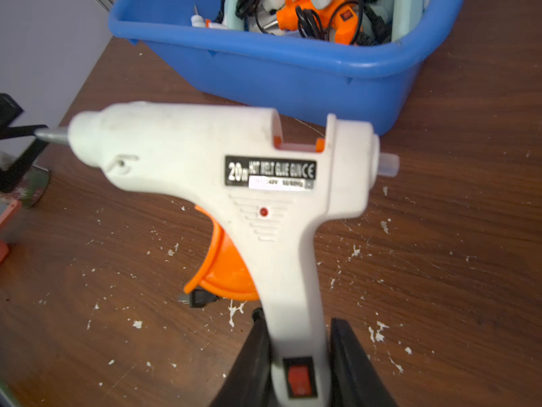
| depth of the spot at pixel (x=53, y=272) | 399 mm |
| the spot at pixel (x=404, y=297) vs the spot at pixel (x=374, y=158) closest | The spot at pixel (x=374, y=158) |
| the spot at pixel (x=142, y=321) to the spot at pixel (x=235, y=165) depth separation | 231 mm |
| camera depth of the spot at pixel (x=501, y=55) | 222 mm |
| sensor-to-spot at pixel (x=318, y=76) distance | 181 mm |
| estimated 3D distance, the spot at pixel (x=501, y=55) to the spot at pixel (x=404, y=297) | 263 mm |
